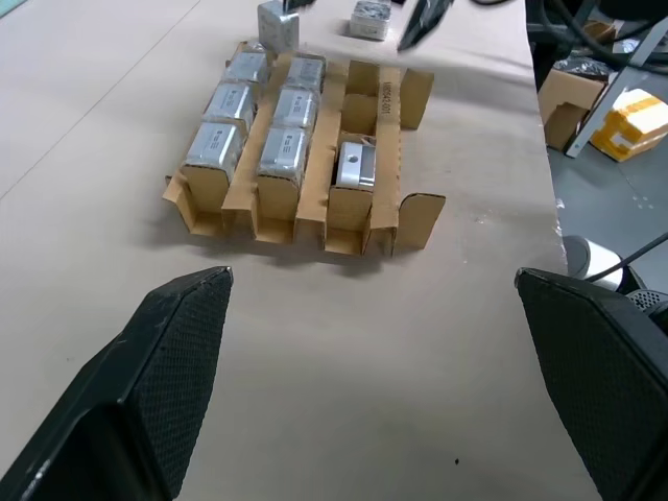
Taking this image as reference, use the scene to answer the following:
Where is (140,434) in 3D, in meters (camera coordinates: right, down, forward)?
(-0.028, 0.026, 0.059)

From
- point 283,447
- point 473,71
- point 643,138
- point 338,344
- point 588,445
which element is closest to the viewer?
point 588,445

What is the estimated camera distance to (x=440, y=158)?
1.077ft

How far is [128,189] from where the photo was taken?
269mm

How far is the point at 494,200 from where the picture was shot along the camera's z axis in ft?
0.993

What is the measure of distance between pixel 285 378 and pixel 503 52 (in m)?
0.436

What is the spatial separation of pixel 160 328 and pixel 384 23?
45.3 cm

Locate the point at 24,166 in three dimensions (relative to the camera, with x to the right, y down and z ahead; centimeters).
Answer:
(-20.9, -6.0, 27.1)

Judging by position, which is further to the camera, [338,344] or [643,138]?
[643,138]

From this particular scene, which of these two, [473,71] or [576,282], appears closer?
[576,282]

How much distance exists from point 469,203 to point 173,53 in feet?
0.990

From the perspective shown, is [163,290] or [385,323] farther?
[385,323]

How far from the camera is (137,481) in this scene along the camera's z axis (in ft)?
0.200

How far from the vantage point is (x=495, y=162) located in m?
0.333

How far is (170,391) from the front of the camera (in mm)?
67

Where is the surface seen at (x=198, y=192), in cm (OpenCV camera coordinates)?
(-8.5, -3.9, 25.7)

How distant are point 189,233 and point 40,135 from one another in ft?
0.488

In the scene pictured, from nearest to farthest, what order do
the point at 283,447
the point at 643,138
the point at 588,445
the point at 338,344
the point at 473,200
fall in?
the point at 588,445, the point at 283,447, the point at 338,344, the point at 473,200, the point at 643,138

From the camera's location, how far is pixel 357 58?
41.2cm

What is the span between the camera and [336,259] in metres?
0.255

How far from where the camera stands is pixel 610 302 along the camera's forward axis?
73mm

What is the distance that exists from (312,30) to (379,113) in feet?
0.681

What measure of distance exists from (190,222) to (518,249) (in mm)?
214
